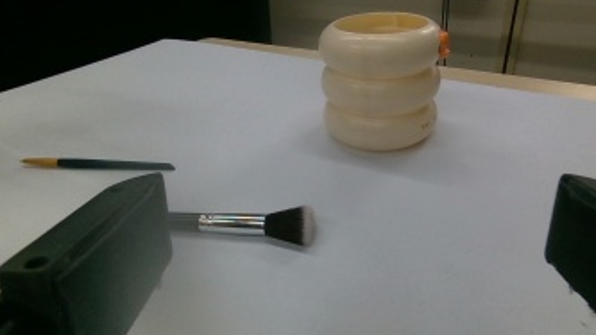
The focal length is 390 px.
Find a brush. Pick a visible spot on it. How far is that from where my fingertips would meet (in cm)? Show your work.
Where the fingertips would meet: pixel (352, 182), depth: about 11.2 cm
Brush: pixel (287, 226), depth: about 24.3 cm
Forward = object depth - fingertip depth = 24.3 - 11.2 = 13.1 cm
Right of the fingertips: about -3.0 cm
Down from the fingertips: about 3.5 cm
Total distance = sqrt(forward^2 + right^2 + down^2) = sqrt(13.1^2 + (-3.0)^2 + 3.5^2) = 13.9 cm
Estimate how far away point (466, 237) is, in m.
0.24
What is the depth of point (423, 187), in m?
0.29
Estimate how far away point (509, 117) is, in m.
0.37
